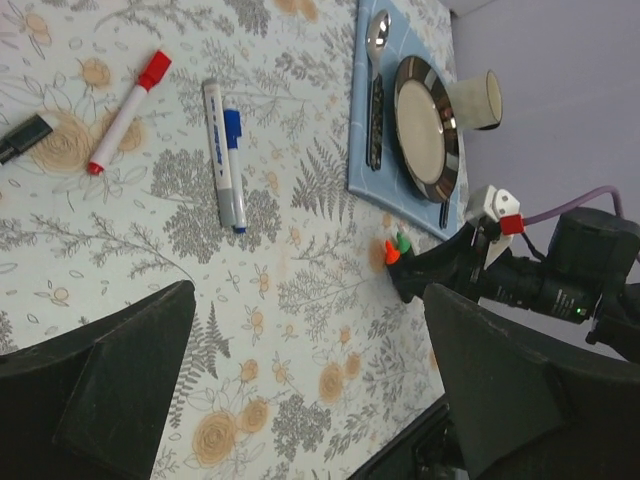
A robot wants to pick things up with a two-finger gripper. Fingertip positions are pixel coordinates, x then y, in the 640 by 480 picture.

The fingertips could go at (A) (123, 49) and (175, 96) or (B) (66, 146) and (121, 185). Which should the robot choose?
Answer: A

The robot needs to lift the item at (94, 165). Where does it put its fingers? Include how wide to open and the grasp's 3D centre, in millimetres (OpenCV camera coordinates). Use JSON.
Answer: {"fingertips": [[105, 96], [146, 127]], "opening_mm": 32, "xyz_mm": [-128, -91, 269]}

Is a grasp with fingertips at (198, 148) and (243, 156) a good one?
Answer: Yes

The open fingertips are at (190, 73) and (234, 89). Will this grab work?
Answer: No

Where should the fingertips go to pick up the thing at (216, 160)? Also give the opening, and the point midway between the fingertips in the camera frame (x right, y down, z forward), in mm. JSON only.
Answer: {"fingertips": [[201, 155], [243, 158]], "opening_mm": 43, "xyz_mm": [-74, -72, 328]}

